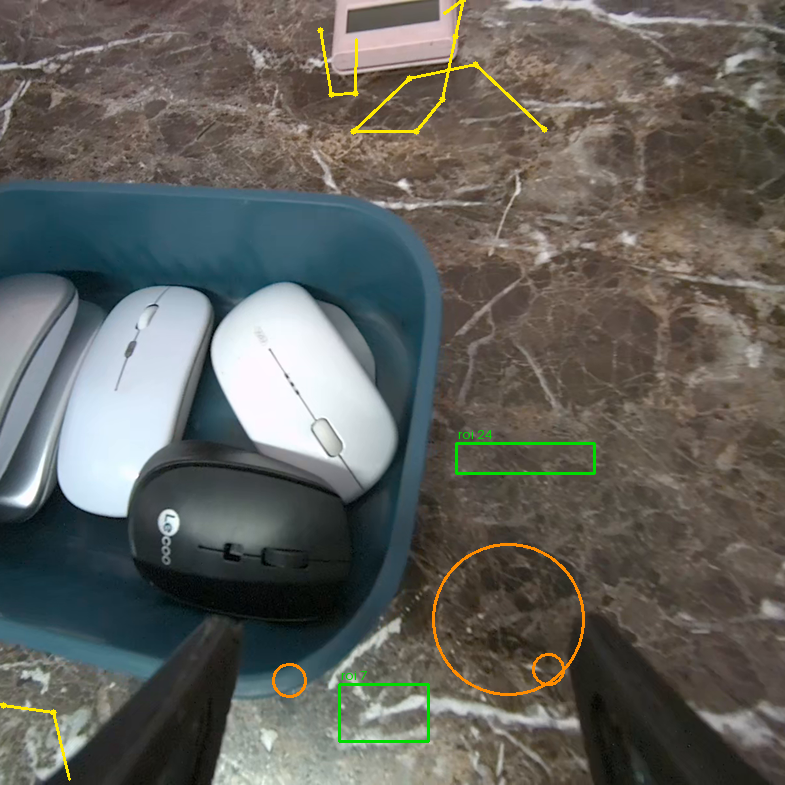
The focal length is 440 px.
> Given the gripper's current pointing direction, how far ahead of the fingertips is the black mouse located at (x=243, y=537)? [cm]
6.2 centimeters
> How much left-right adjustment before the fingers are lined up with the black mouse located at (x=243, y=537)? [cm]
5.8 centimeters to the left
